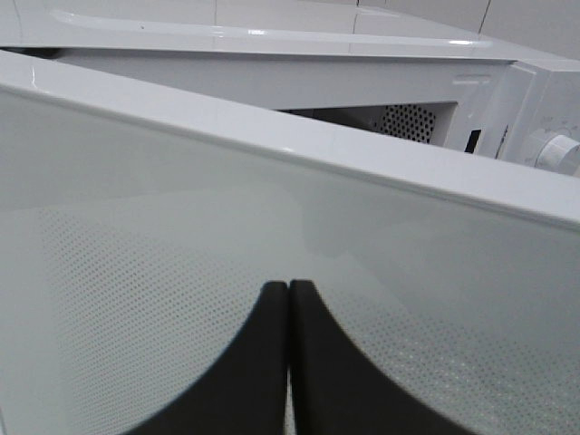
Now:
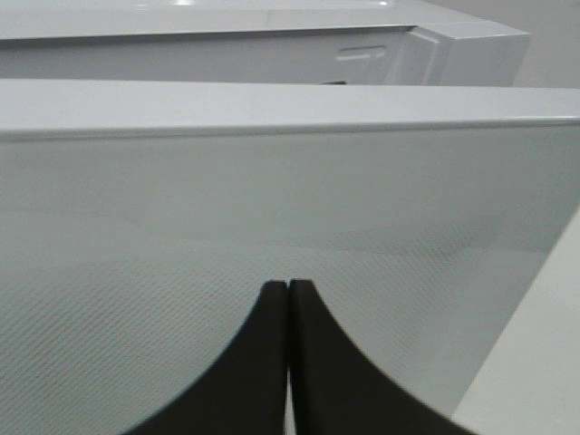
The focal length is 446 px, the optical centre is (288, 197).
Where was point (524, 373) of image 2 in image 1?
out of view
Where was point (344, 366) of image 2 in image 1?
on the gripper
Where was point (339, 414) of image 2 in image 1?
on the gripper
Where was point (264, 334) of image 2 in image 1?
on the gripper
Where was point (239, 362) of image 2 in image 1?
on the gripper
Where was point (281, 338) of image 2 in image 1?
on the gripper
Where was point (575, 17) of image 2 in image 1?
out of view
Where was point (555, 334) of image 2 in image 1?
out of view
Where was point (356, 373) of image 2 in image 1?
on the gripper
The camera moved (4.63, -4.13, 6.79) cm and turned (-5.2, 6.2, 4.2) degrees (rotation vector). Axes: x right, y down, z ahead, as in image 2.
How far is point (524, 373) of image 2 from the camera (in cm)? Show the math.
Same point in image 1: out of view, so can't triangulate
Depth by eye: about 35.9 cm
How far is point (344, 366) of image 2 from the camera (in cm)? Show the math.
Same point in image 1: it moves with the camera, so can't triangulate
Depth by eye: about 7.7 cm
